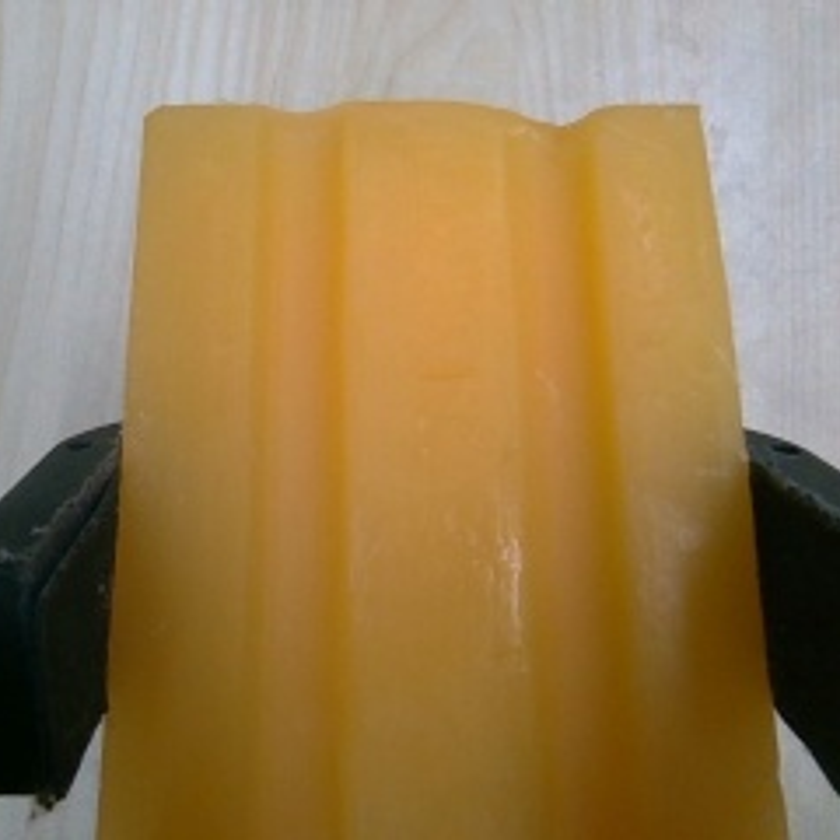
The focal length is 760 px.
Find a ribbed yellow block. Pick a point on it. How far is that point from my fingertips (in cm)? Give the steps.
Where the fingertips would meet: pixel (418, 470), depth: about 11.4 cm
Ribbed yellow block: pixel (439, 652), depth: about 7.3 cm
Forward = object depth - fingertip depth = 7.3 - 11.4 = -4.1 cm
Right of the fingertips: about -0.1 cm
Down from the fingertips: about 1.5 cm
Distance = sqrt(forward^2 + right^2 + down^2) = sqrt((-4.1)^2 + (-0.1)^2 + 1.5^2) = 4.4 cm
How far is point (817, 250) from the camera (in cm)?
18.0
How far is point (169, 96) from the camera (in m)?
0.185
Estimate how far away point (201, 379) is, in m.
0.079
